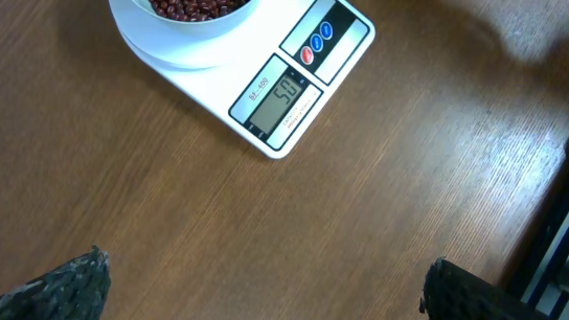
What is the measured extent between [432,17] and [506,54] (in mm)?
79

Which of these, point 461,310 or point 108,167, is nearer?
point 461,310

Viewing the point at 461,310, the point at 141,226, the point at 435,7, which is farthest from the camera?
the point at 435,7

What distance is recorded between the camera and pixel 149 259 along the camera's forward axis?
0.955ft

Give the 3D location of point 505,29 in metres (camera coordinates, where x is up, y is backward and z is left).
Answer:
(0.126, -0.330, -0.213)

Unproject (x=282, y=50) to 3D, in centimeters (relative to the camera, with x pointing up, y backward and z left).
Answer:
(9.5, -29.5, 0.2)

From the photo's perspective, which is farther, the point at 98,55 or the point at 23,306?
the point at 98,55

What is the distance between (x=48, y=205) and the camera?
292 millimetres

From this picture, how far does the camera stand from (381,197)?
0.307 meters

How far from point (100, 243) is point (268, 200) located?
0.151 metres

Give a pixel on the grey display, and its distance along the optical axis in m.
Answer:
[279,100], 0.293 m

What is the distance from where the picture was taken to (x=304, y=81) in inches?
11.69

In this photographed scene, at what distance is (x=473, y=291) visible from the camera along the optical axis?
79 millimetres

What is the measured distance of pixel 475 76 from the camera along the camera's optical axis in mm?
324

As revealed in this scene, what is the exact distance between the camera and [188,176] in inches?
11.82

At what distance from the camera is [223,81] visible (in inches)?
11.30

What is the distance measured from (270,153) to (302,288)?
120 mm

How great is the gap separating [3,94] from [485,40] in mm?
456
